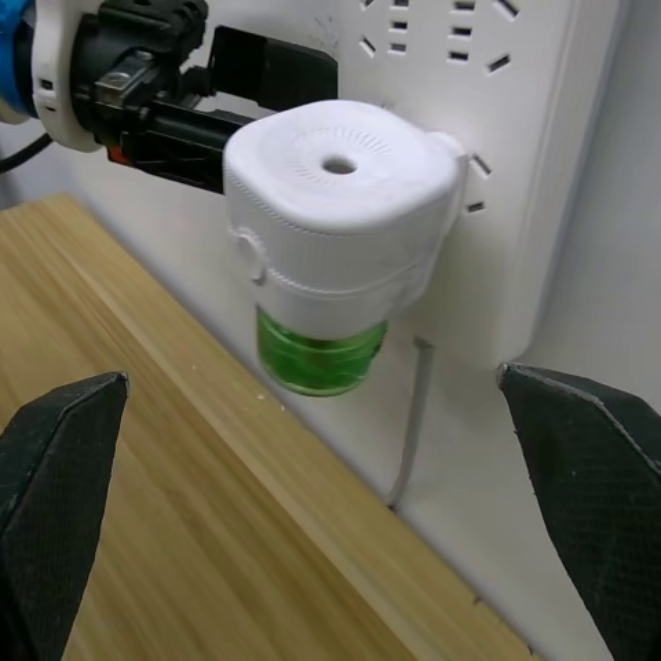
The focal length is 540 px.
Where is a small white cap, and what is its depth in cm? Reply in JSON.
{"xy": [342, 192], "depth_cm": 12.3}
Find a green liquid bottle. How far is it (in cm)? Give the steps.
Position in the image: (317, 368)
Endpoints: (259, 349), (371, 362)
Size in pixels = √((371 − 259)² + (362 − 349)²) = 113 px
Real size ≈ 3.6 cm
Distance = focal length × real size ÷ size in pixels = 540 × 3.6 ÷ 113 = 17.2 cm
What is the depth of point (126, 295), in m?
0.53
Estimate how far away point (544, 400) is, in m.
0.09
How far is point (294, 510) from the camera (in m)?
0.36
